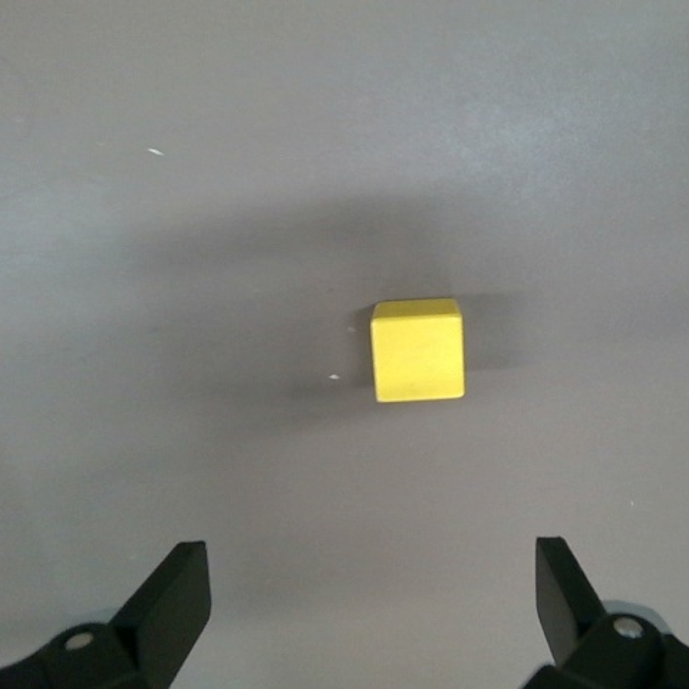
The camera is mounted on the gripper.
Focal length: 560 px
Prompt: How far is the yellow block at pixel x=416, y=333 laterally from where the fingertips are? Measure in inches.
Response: Right 0.6 inches.

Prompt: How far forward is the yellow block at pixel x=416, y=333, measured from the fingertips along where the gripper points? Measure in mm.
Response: Around 147 millimeters.

